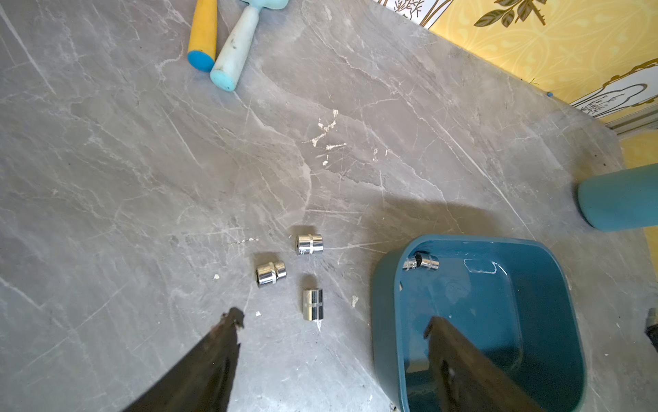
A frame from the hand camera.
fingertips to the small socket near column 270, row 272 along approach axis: 9.5 centimetres
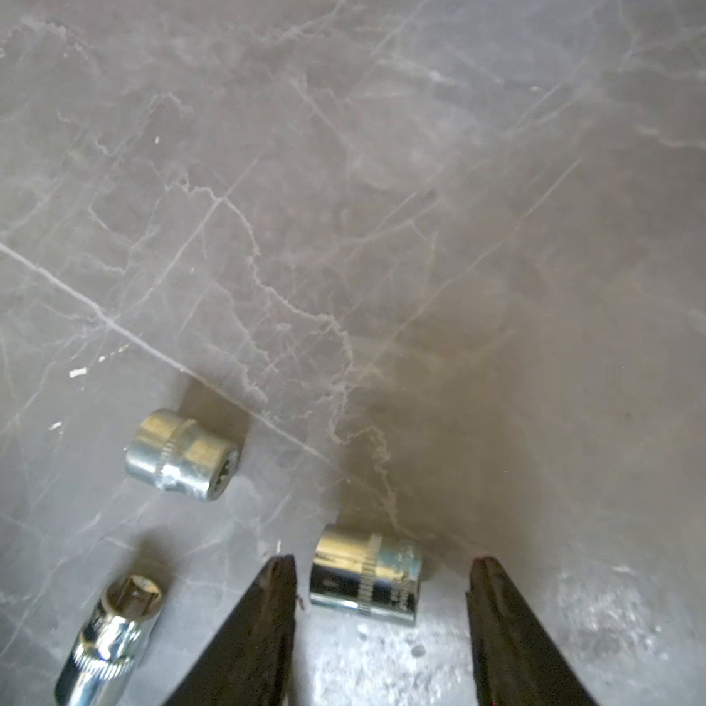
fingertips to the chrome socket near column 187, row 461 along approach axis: 2.0 centimetres
